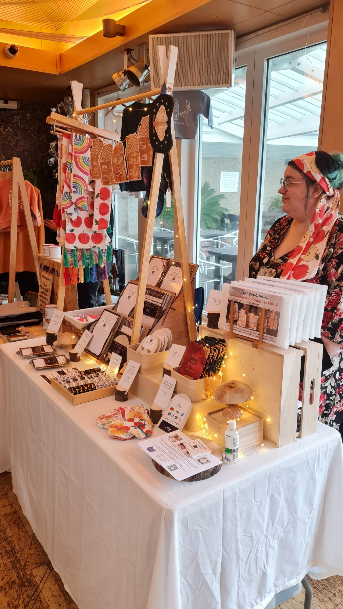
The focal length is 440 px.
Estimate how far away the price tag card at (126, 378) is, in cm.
169.3
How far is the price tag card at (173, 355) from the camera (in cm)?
157.1
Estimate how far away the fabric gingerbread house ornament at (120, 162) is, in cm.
203.7
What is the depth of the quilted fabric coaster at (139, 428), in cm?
142.8
